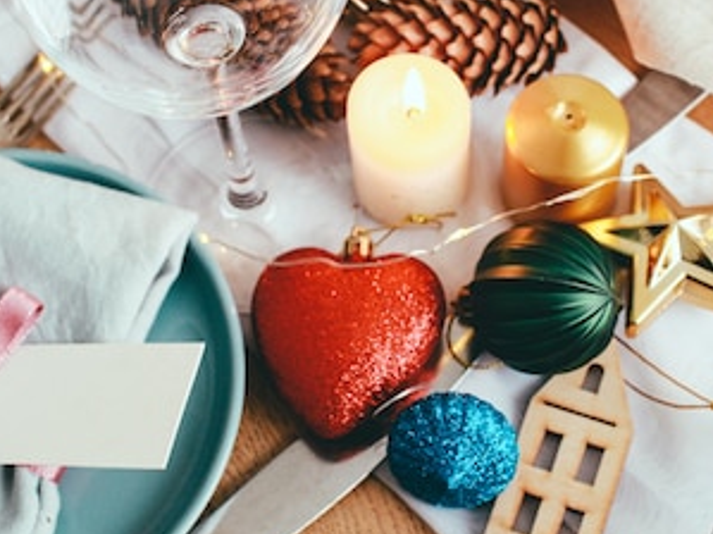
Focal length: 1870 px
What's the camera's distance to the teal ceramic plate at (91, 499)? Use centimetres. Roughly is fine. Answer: 70 cm
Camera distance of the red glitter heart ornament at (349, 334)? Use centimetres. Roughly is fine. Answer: 71 cm
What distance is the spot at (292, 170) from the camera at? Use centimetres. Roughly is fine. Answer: 79 cm
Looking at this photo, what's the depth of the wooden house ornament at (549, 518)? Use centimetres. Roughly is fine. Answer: 70 cm
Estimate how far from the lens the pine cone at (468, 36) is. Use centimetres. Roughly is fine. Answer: 77 cm
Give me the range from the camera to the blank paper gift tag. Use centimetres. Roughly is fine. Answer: 68 cm
